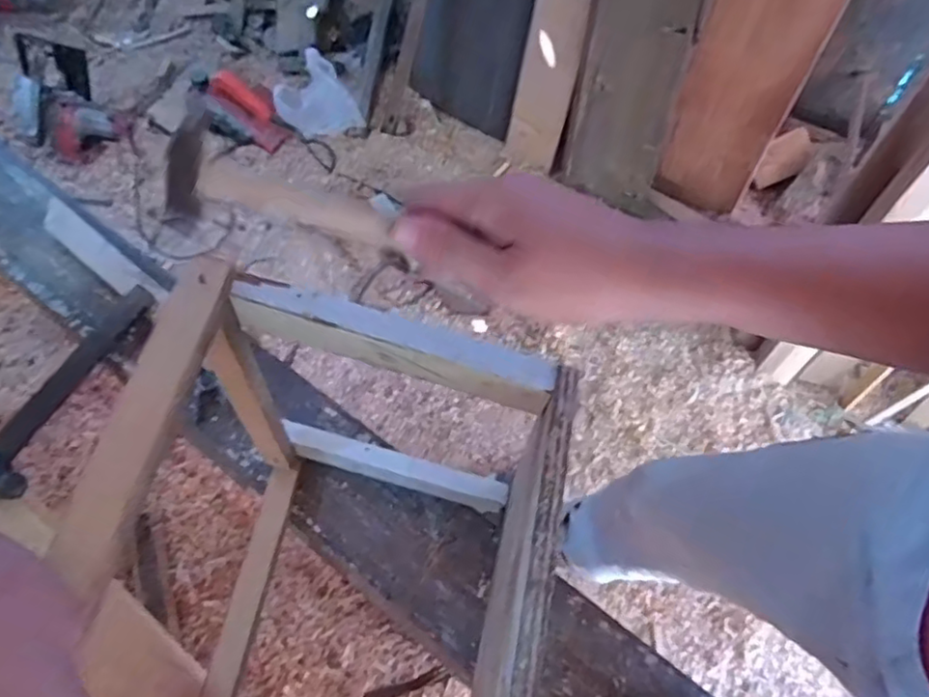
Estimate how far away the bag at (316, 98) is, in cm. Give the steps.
Opposite edges: (307, 47), (361, 129)
True span ≈ 23.2 cm
Span in pixels = √((361 − 307)² + (129 − 47)²) = 98 px
Focal length ≈ 640 px
Depth = focal length × true span / span in pixels = 640 × 23.2 / 98 = 151.5 cm
